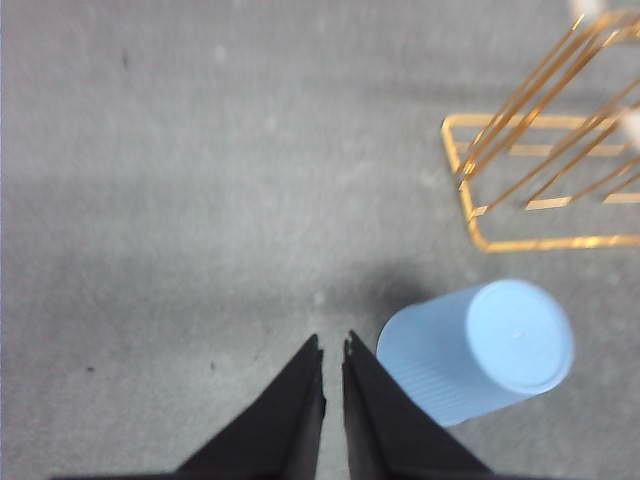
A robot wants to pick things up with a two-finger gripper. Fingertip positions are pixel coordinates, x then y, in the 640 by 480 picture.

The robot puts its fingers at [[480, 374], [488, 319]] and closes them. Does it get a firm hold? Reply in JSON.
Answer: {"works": false, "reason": "too_narrow"}

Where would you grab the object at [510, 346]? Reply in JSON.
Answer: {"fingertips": [[448, 278], [512, 425]]}

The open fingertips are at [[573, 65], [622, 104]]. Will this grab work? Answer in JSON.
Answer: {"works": false, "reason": "finger_hits_object"}

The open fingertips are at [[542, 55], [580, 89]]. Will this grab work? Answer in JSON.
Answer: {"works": true}

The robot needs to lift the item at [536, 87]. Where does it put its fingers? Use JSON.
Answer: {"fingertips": [[537, 52], [585, 92]]}

